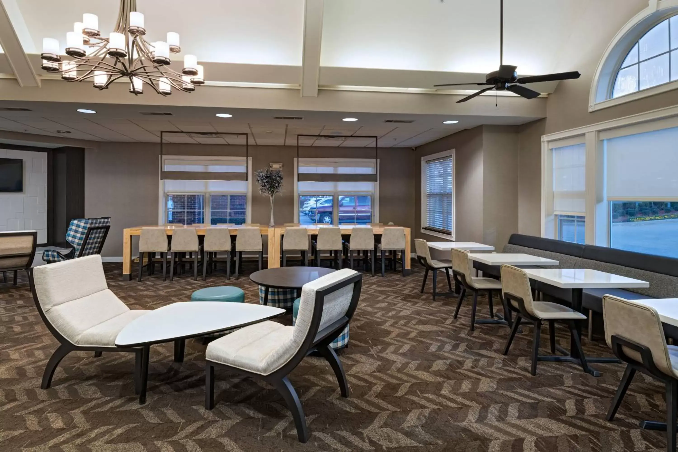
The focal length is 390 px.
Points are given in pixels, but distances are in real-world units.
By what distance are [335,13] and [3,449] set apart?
16.7ft

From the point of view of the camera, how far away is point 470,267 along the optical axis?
4266 millimetres

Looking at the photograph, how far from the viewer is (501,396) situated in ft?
8.86

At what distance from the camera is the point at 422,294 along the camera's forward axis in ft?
18.8

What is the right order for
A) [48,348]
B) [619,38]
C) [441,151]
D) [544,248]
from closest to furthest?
[48,348], [619,38], [544,248], [441,151]

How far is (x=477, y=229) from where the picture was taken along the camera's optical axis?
6.50m

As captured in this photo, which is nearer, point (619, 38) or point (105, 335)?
point (105, 335)

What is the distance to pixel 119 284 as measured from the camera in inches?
248

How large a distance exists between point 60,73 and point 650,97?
6.67 metres

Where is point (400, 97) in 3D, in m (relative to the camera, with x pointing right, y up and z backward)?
(0.87, 1.82, -5.43)

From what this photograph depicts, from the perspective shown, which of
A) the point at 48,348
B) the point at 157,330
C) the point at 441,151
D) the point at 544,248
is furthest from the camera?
the point at 441,151

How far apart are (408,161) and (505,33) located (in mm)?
4502

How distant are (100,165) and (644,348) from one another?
9762mm

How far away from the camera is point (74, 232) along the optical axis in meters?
6.50

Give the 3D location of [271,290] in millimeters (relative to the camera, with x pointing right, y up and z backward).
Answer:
(-774, -738, -4406)

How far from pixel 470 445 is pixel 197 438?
5.07 ft

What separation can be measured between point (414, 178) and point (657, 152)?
18.9 feet

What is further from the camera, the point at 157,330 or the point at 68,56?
the point at 68,56

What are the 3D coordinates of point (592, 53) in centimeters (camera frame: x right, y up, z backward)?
(317, 216, -482)

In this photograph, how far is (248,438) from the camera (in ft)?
7.28

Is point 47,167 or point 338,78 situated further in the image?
point 47,167

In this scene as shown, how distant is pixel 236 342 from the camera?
8.21 feet

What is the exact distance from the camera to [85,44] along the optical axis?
3.33 meters
